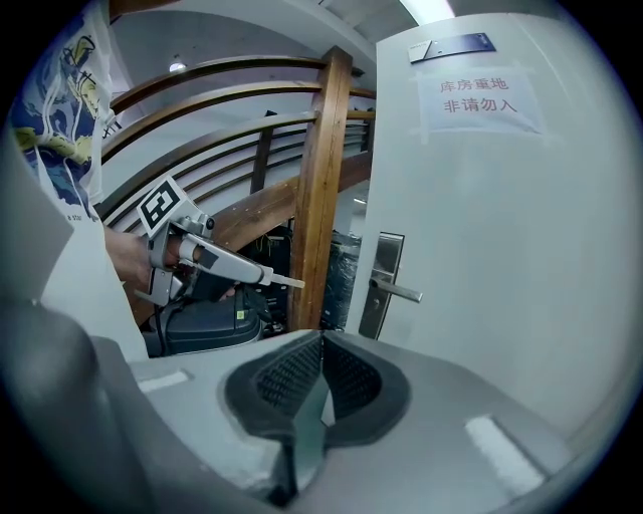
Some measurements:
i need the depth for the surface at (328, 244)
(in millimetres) 771 millimetres.
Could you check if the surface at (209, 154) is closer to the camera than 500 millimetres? nope
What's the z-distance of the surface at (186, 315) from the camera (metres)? 0.516 metres, roughly.
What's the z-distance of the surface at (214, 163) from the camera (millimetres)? Maybe 1360 millimetres.
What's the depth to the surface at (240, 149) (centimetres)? I'd say 148.5 centimetres.
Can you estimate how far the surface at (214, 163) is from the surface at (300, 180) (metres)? That's roughly 1.466 metres.
